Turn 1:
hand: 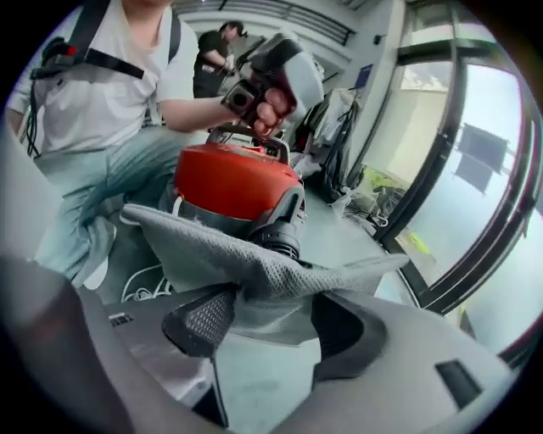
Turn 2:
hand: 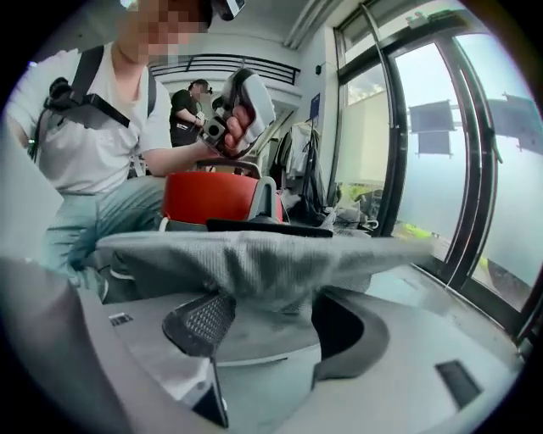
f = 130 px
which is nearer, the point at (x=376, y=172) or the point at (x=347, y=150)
the point at (x=376, y=172)
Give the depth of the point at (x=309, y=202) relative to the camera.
around 156 cm
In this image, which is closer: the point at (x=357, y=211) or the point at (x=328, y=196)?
the point at (x=357, y=211)
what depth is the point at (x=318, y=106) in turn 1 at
around 126 cm
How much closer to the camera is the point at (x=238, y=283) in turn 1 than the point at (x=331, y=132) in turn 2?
144 cm
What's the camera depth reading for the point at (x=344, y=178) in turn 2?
around 158 cm
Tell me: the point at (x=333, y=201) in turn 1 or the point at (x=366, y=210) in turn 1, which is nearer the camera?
the point at (x=366, y=210) in turn 1
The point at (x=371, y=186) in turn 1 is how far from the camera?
around 139 cm
